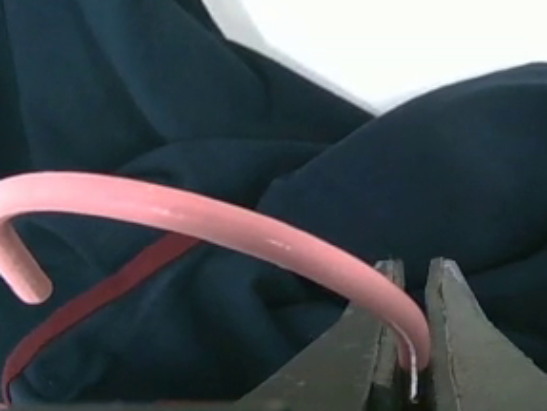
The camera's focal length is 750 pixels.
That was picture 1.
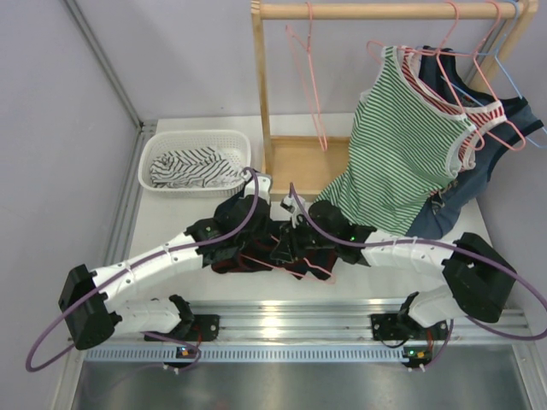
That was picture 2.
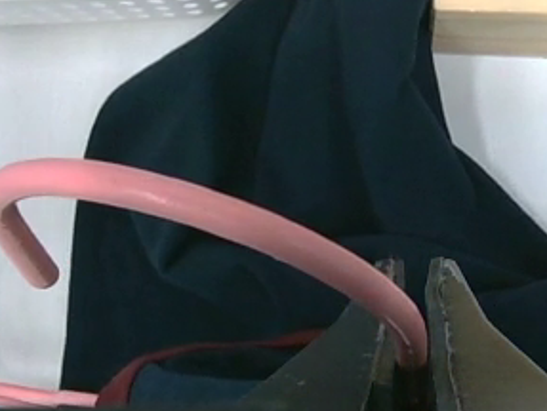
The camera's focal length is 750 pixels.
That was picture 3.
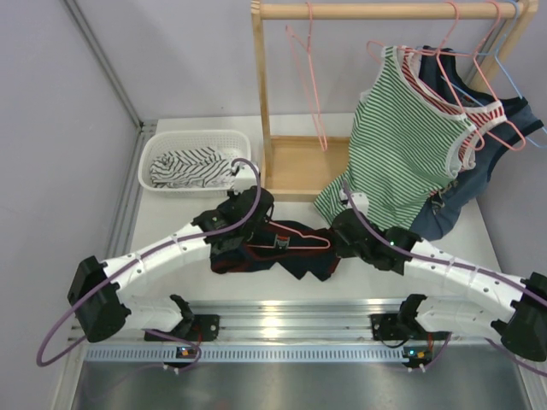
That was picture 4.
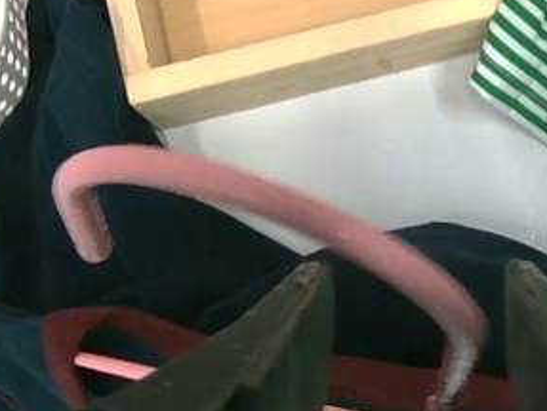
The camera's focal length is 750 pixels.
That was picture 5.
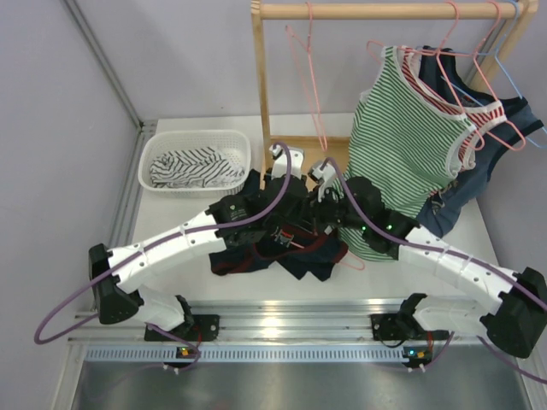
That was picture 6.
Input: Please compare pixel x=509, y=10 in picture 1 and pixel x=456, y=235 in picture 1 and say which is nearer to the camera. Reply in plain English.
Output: Pixel x=456, y=235 in picture 1 is closer to the camera.
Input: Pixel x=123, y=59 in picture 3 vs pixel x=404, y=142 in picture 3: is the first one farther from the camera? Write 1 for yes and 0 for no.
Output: 1
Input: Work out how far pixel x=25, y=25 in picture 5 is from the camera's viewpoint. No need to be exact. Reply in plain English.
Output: About 434 mm.
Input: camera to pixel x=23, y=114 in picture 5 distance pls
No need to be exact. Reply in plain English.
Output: Looks like 419 mm.
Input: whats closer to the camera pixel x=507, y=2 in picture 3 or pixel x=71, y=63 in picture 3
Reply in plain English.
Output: That's pixel x=507, y=2 in picture 3.
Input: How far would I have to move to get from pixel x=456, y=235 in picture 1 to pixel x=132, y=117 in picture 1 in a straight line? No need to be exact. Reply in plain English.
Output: Approximately 131 mm.
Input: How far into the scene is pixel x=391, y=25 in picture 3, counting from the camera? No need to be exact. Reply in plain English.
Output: Around 266 mm.
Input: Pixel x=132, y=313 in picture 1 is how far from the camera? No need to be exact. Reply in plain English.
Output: About 238 mm.
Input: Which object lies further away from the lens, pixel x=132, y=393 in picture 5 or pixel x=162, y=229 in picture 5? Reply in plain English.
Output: Pixel x=162, y=229 in picture 5 is deeper.
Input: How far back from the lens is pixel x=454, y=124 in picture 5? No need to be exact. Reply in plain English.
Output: That's 405 mm.
